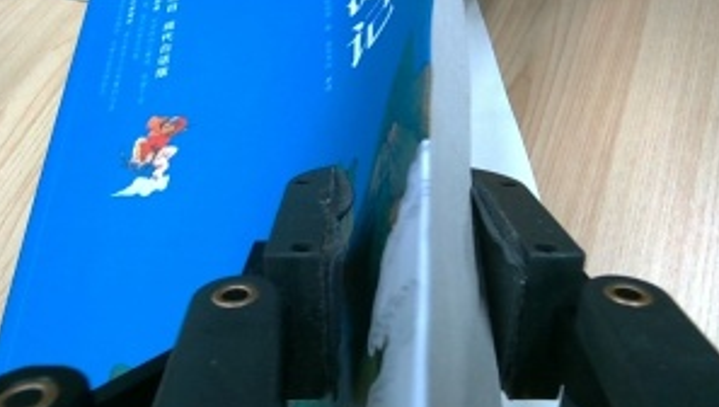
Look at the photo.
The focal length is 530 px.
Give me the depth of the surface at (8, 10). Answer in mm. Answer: 304 millimeters
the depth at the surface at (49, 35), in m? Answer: 0.284 meters
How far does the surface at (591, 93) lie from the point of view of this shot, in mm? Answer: 200 millimeters
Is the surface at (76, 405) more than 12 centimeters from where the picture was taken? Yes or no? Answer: no
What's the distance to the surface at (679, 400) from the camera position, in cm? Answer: 5.3 centimeters
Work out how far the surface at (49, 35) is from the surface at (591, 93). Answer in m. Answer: 0.270 meters
